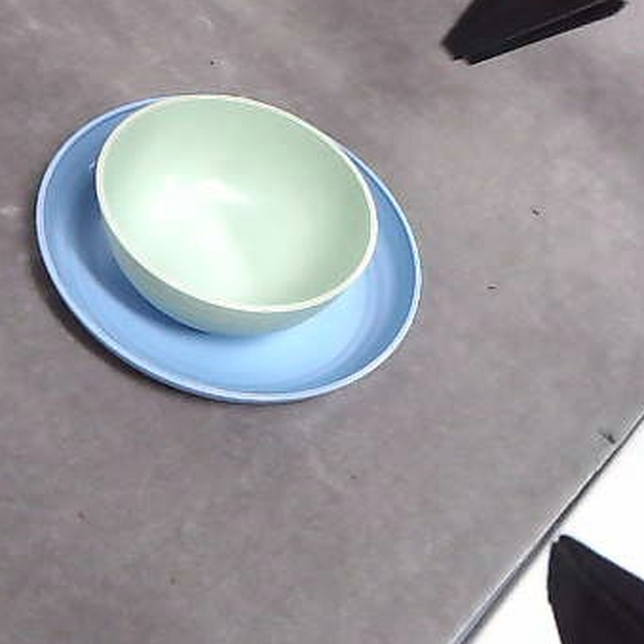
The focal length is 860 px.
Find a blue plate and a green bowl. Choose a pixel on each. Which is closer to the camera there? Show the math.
Blue plate: at (314, 358), depth ≈ 43.1 cm
Green bowl: at (238, 209), depth ≈ 47.4 cm
Depths: 43.1 < 47.4
Closer: blue plate
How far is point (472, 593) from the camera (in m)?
0.393
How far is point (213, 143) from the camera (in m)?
0.456
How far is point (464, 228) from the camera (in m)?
0.526
